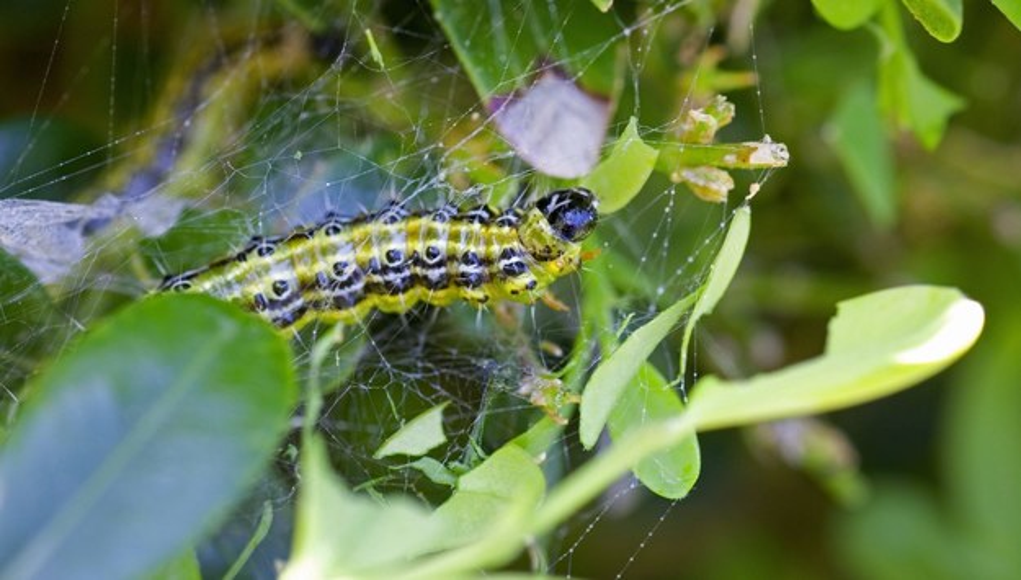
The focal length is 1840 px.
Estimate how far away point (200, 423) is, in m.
0.076
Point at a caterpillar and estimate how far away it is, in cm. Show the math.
Location: (401, 260)
Endpoints: (159, 290), (593, 227)
Size in pixels = sqrt((593 - 159)**2 + (290 - 227)**2) = 439 px
Real size ~ 2.5 cm
Depth = focal length * real size / size in pixels = 1840 * 2.5 / 439 = 10.5 cm
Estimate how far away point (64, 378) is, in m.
0.076
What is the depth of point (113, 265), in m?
0.115
